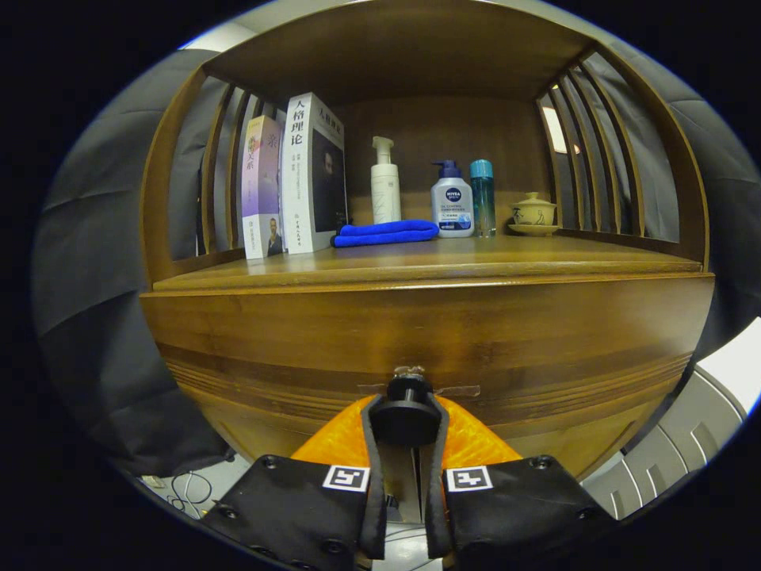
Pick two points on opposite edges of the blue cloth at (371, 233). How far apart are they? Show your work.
True size ~ 13.3 cm
Opposite edges: (335, 236), (438, 228)
Size in pixels = sqrt((438 - 335)**2 + (236 - 228)**2) = 103 px
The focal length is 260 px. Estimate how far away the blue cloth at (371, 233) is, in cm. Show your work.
Depth = focal length * true size / size in pixels = 260 * 13.3 / 103 = 33.6 cm
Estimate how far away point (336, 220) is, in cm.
37.0
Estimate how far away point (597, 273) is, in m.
0.129
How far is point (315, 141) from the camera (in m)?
0.269
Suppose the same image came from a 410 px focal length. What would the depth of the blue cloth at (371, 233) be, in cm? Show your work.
Depth = focal length * true size / size in pixels = 410 * 13.3 / 103 = 52.9 cm
